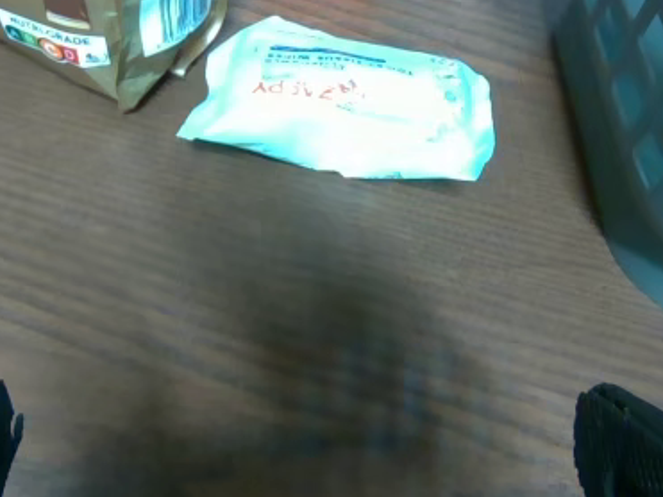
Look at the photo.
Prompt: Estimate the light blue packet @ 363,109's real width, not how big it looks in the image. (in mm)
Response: 56 millimetres

